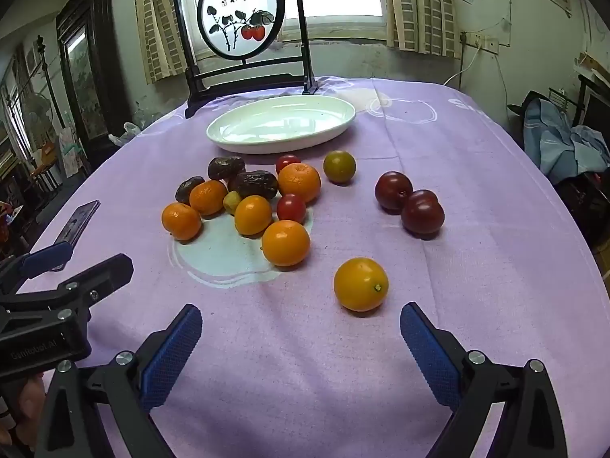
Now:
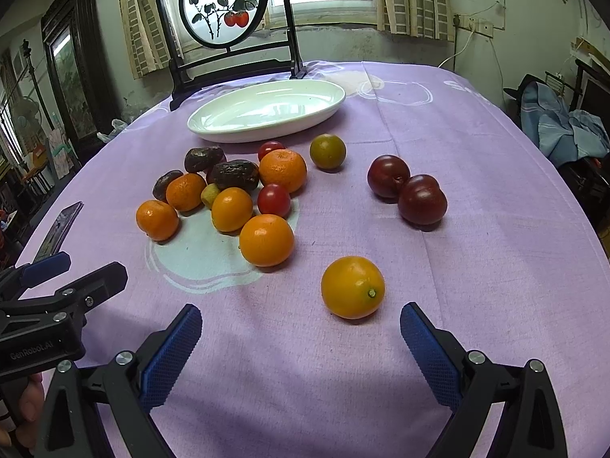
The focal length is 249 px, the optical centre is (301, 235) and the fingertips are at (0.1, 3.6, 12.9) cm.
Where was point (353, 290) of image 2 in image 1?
[361, 285]
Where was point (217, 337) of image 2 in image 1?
[240, 325]
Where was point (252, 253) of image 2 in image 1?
[273, 254]
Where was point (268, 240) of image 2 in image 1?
[288, 242]
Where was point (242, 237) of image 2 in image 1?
[264, 240]
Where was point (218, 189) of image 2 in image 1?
[240, 196]
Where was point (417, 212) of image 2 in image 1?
[418, 223]
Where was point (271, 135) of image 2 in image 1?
[287, 149]
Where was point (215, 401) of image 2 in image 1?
[237, 382]
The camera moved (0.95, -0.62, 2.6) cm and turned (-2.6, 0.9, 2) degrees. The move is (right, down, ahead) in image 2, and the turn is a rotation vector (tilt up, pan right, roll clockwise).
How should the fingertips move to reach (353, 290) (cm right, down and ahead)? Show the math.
Same point in image 1: (361, 285)
Lens distortion: small
Corrected for the turn = (361, 285) rotated by (2.6, -0.9, -2) degrees = (358, 271)
Shift in y = 271 - 290 = -19 px
Pixels from centre = 271 - 235 = 36 px
Depth = (focal length × move down - pixels from centre × move ahead) / shift = (249 × (-0.62) - 36 × 2.6) / (-19) = (-154.38 - 93.6) / (-19) = -247.98 / (-19) = 13.1 cm
Right of the camera = (x - centre x) × depth / focal length = (353 - 301) × 13.1 / 249 = 2.7 cm
Down from the camera = (y - centre y) × depth / focal length = (290 - 235) × 13.1 / 249 = 2.9 cm
From the fingertips = (right, down, depth) - fingertips = (2.7, 2.9, 13.1) - (0.1, 3.6, 12.9) = (2.6, -0.7, 0.2) cm
Between the fingers? maybe
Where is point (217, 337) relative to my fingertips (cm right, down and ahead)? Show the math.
Same point in image 1: (240, 325)
Lens distortion: too large to triangulate
Depth ≈ 14.9 cm
Right of the camera ≈ -5.6 cm
Down from the camera ≈ 6.8 cm
From the fingertips = (right, down, depth) - fingertips = (-5.6, 6.8, 14.9) - (0.1, 3.6, 12.9) = (-5.7, 3.2, 2.0) cm
Between the fingers? no
